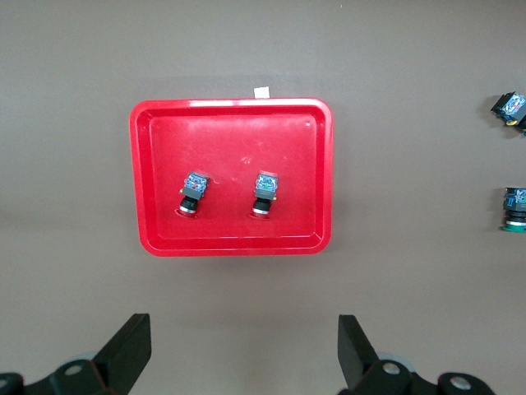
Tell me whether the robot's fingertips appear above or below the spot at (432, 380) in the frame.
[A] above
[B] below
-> [A]
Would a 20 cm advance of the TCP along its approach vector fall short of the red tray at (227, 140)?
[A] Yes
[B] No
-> [A]
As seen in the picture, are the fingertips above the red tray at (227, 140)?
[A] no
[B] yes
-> [A]
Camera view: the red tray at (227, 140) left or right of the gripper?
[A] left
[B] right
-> [A]
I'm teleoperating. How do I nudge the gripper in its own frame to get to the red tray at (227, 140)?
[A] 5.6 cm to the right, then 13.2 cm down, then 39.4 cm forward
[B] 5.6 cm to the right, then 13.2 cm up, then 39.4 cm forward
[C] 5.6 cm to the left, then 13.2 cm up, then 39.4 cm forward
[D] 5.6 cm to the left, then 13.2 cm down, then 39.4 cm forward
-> [C]
